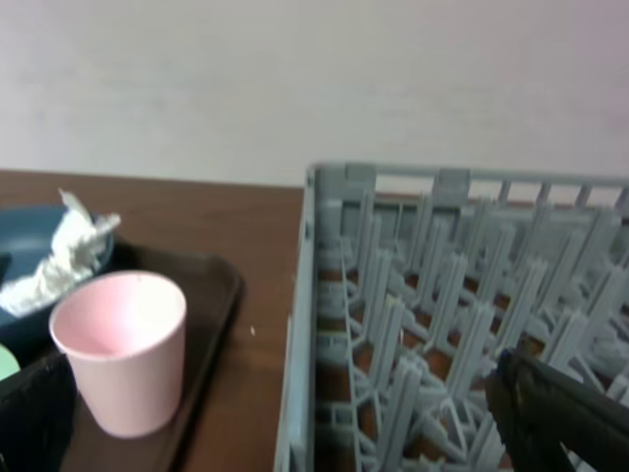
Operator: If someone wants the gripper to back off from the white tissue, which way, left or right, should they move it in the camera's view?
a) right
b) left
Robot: a)
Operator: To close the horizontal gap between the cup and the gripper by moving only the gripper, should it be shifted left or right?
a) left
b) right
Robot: a)
